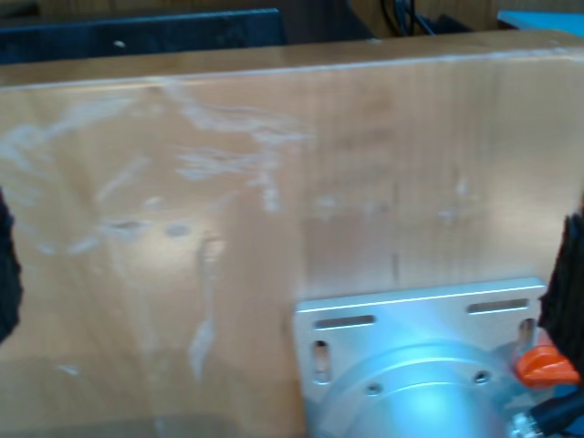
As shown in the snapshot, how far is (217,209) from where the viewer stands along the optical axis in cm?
25.0

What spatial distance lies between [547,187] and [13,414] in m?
0.29

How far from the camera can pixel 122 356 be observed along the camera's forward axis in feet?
0.93

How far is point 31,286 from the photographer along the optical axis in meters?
0.26

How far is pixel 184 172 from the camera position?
0.24 meters

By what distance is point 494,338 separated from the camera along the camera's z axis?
0.28 meters

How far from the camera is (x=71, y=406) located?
295 millimetres

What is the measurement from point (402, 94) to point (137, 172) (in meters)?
0.12

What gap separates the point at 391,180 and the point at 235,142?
71 millimetres

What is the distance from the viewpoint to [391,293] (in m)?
0.28

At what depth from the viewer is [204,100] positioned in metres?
0.23

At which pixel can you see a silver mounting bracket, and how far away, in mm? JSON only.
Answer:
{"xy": [420, 319], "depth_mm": 271}

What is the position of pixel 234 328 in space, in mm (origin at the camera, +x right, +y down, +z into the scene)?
(-32, 56, 281)

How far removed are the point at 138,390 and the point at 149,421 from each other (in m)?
0.02

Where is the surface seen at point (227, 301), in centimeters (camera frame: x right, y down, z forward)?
(-3.5, 4.2, 27.3)
